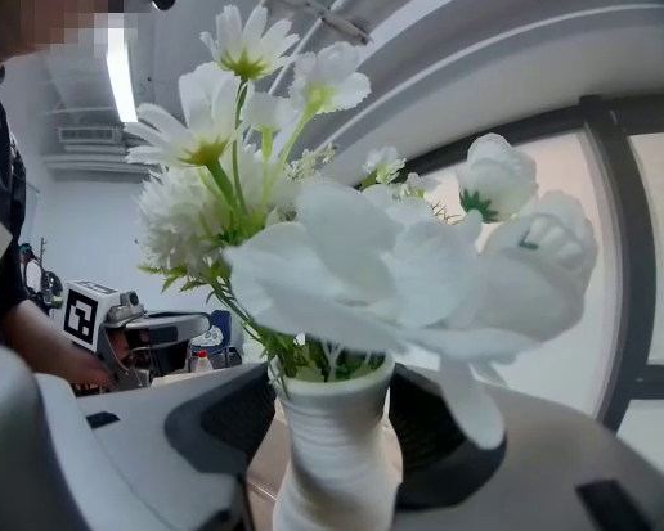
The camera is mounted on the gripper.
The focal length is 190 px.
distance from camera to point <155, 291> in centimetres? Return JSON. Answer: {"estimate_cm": 203.6}
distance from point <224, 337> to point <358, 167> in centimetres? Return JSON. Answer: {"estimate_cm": 227.6}
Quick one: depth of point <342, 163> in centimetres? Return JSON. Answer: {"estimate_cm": 87.1}
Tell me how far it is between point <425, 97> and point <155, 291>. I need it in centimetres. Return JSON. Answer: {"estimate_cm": 318.0}
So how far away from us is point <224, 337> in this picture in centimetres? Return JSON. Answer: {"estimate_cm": 207.4}
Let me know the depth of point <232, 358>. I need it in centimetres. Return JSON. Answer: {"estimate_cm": 247.5}
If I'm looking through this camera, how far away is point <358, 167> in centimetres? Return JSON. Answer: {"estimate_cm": 90.4}
